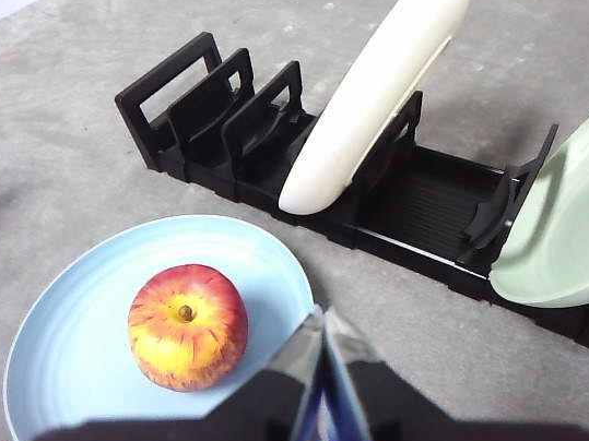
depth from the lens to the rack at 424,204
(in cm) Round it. 39cm
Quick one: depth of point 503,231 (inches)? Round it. 12in
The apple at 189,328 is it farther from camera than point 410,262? No
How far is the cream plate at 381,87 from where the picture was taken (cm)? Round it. 25cm
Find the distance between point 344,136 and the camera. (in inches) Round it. 10in
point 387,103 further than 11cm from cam Yes
